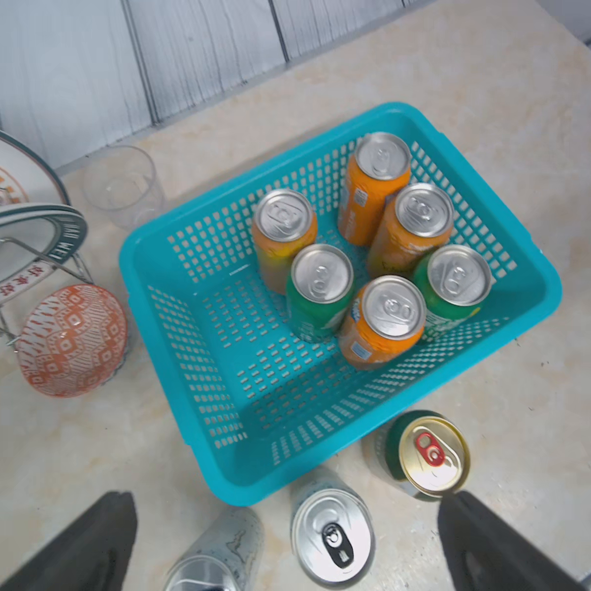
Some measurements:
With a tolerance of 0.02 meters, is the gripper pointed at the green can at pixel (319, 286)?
no
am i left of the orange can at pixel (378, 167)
yes
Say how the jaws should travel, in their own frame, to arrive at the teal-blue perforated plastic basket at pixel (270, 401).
Move the gripper 0.007 meters to the left, 0.164 meters down and 0.229 meters forward.
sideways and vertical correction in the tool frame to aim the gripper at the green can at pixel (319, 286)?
To center the green can at pixel (319, 286) on the tool axis, the gripper moves 0.038 meters to the right and 0.025 meters down.
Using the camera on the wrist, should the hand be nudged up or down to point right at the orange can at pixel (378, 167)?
The gripper should go up.
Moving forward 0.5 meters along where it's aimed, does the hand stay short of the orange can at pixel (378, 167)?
no
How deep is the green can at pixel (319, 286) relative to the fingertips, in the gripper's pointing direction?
0.208 meters.
